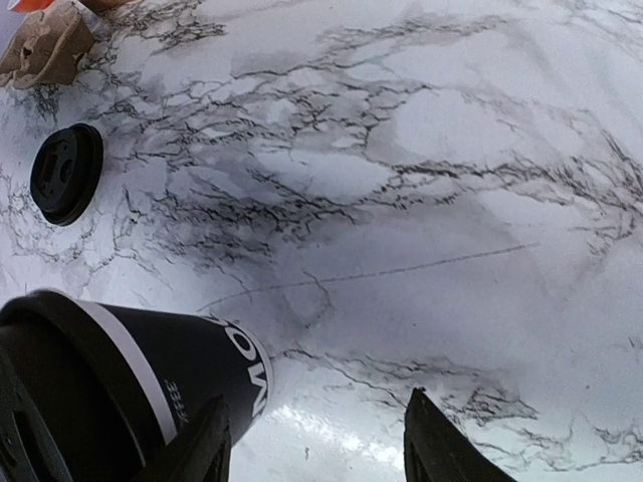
How far does pixel [570, 193] lie from the point of view of this shot?
(A) 0.14 m
(B) 0.24 m
(C) 0.39 m
(A)
How far does pixel [499, 302] lie from the point of view of this shot?
(A) 1.48 m
(B) 0.69 m
(C) 0.32 m
(D) 0.15 m
(D)
How far does pixel [538, 56] lie from the point of view of this shot?
(A) 0.15 m
(B) 0.07 m
(A)
How far does pixel [332, 78] lie from the point of view of this shot?
(A) 0.19 m
(B) 0.11 m
(C) 0.32 m
(D) 0.07 m
(A)
How far does pixel [40, 343] lie from the point of view of this shot?
(A) 0.11 m
(B) 0.04 m
(C) 0.06 m
(C)
